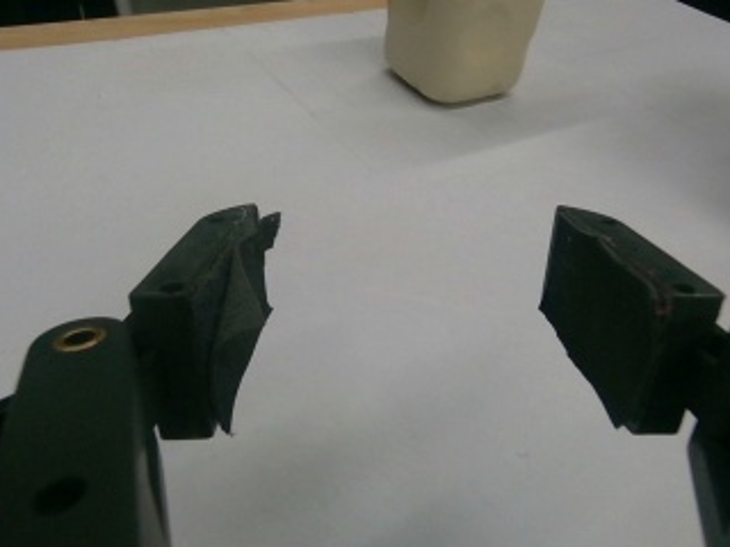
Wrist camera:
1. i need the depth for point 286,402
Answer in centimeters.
17.3
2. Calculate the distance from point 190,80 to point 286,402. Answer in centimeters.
25.0
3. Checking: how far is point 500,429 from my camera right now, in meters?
0.172
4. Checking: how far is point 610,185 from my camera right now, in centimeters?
28.6
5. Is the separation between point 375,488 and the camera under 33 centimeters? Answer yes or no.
Yes
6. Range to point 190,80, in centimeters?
33.1
